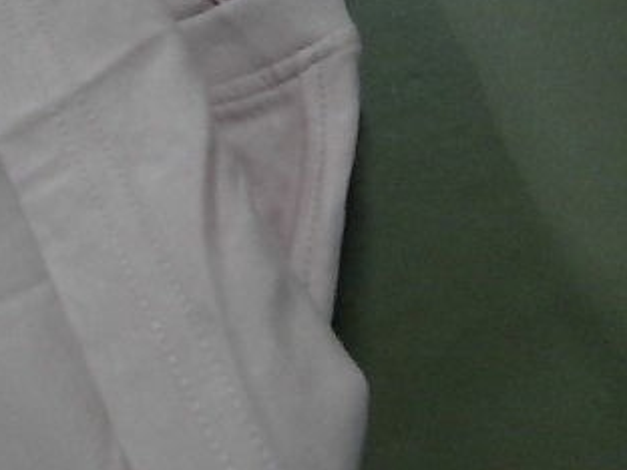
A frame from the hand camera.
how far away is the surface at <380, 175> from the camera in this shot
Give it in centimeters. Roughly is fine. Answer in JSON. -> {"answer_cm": 21}
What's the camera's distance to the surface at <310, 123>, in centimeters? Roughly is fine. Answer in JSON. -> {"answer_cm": 21}
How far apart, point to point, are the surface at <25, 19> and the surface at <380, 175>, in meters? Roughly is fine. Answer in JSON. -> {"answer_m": 0.09}
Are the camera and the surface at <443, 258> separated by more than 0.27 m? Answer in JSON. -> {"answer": false}
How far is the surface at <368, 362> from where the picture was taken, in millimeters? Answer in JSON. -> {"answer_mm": 213}
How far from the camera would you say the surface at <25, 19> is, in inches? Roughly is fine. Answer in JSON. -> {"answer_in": 8}
